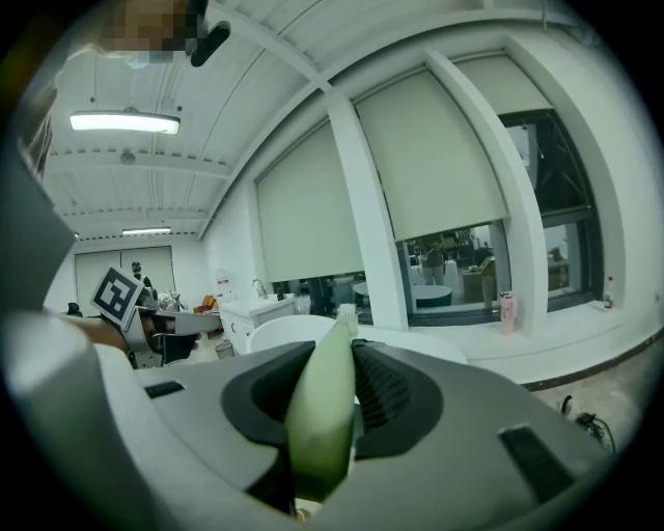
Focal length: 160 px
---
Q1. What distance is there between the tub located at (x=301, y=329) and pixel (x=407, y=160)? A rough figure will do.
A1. approx. 154 cm

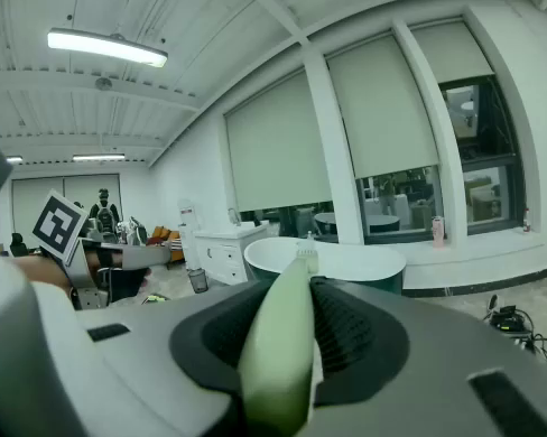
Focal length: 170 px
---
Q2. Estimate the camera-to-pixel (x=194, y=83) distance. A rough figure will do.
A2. approx. 187 cm

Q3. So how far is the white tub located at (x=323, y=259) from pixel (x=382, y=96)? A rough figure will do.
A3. approx. 164 cm

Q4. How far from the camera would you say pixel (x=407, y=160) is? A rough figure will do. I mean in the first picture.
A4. approx. 94 cm

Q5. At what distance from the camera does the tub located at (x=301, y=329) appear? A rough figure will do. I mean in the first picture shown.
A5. approx. 123 cm

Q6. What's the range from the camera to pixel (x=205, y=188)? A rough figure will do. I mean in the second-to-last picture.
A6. approx. 236 cm

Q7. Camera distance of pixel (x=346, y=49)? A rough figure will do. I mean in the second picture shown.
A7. approx. 112 cm

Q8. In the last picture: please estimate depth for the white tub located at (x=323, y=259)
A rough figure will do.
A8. approx. 157 cm

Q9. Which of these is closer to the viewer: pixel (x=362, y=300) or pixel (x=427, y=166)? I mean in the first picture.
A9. pixel (x=427, y=166)

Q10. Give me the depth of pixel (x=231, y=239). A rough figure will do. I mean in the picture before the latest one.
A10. approx. 249 cm

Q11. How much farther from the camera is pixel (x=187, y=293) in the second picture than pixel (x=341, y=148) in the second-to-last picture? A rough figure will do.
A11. 112 cm

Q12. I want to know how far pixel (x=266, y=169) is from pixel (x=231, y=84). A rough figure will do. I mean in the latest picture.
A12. approx. 127 cm

